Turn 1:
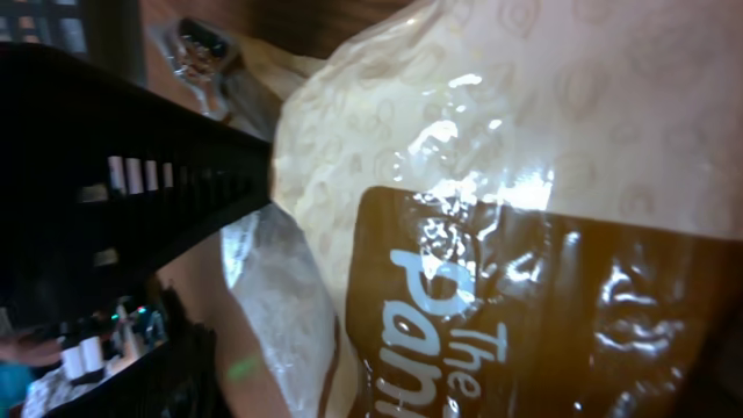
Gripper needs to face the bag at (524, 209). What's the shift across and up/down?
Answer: 3.2cm right, 3.8cm up
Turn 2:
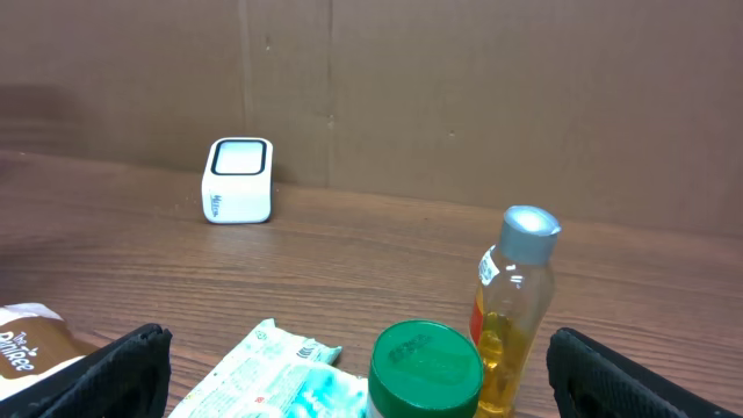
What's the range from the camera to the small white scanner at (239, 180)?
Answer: 50.3cm
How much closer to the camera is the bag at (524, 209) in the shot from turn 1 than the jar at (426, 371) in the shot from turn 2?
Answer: 12.9cm
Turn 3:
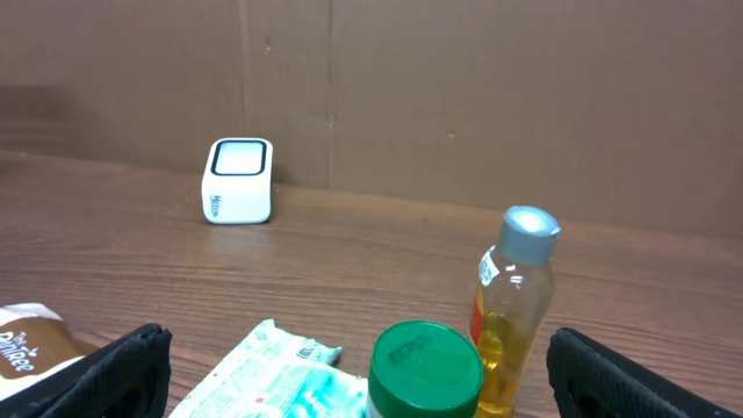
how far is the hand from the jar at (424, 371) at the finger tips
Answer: 12.9cm
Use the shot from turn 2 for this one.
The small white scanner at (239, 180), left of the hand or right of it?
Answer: left
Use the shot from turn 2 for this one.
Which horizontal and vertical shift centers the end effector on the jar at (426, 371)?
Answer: 3.2cm right, 9.7cm down
